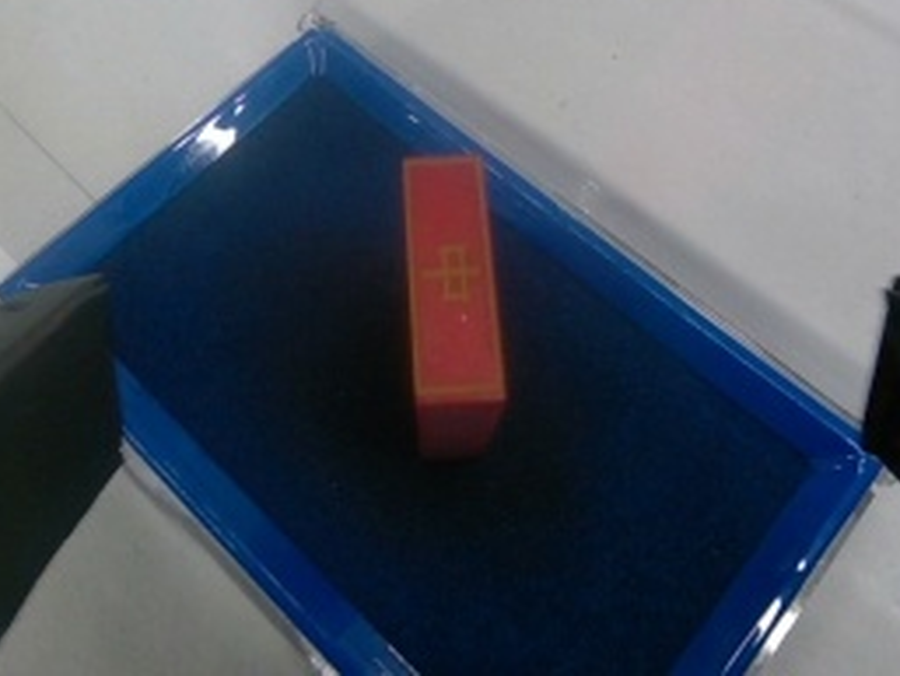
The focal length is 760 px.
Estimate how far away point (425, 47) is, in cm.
17.7
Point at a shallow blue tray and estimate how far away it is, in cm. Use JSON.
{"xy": [614, 548], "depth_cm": 11.9}
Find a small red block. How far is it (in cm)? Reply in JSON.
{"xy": [450, 222], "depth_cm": 9.6}
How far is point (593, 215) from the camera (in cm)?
15.9
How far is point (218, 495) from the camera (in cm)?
12.2
